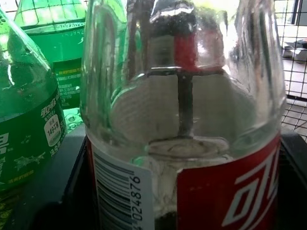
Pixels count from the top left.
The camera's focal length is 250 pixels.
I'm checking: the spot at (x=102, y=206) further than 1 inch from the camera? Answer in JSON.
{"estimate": true}

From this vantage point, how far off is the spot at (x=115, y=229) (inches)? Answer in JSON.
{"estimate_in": 2.6}

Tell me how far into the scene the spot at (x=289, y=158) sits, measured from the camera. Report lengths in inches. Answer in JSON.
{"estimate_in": 2.6}

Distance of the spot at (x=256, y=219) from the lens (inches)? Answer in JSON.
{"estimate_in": 2.4}

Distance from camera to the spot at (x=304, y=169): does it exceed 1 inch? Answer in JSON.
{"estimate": true}

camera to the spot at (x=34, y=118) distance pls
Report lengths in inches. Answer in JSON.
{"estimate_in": 4.0}

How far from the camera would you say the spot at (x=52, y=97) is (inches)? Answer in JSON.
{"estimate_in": 4.4}

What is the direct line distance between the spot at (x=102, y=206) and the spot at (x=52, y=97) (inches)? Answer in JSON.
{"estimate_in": 2.6}

